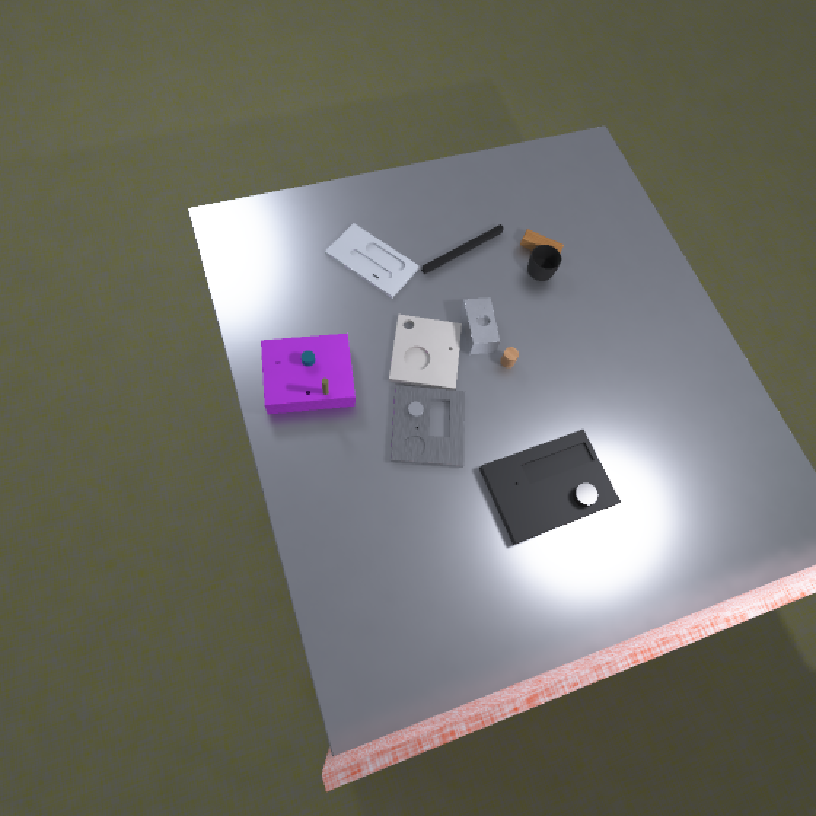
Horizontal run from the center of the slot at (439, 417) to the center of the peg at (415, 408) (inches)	1.9 inches
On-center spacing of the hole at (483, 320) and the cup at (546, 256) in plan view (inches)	8.3 inches
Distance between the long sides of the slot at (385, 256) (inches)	1.1 inches
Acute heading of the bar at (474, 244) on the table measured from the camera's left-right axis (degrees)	35 degrees
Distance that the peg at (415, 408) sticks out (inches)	0.3 inches
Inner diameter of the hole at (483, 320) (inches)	1.1 inches
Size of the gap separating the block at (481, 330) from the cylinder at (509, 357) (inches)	0.6 inches
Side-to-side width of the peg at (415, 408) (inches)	1.1 inches
